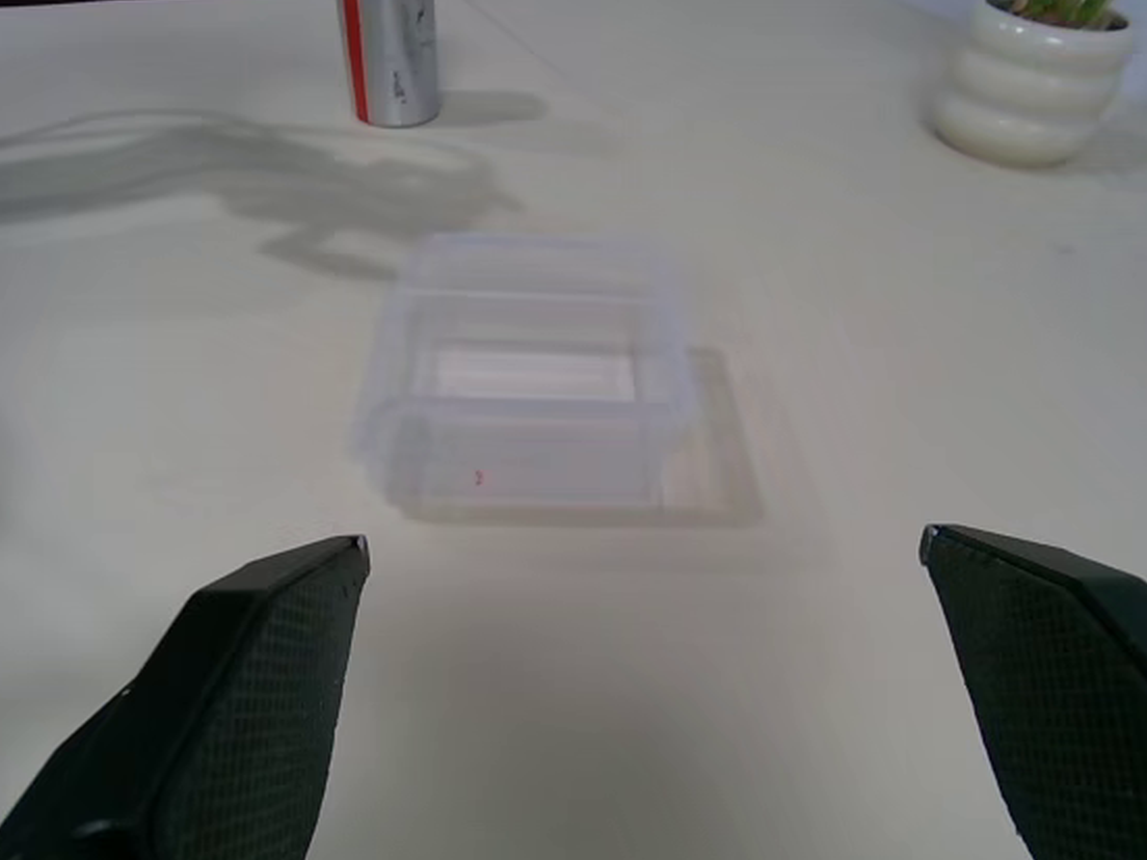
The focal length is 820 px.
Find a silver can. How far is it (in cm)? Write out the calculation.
Location: (389, 48)
Edges: (345, 58), (435, 53)
Apparent size = √((435 − 345)² + (58 − 53)²) = 90 px
True size ≈ 5.0 cm
Depth = focal length × true size ÷ apparent size = 820 × 5.0 ÷ 90 = 45.6 cm
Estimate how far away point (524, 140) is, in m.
0.47
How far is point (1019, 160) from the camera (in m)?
0.49
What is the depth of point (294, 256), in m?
0.37
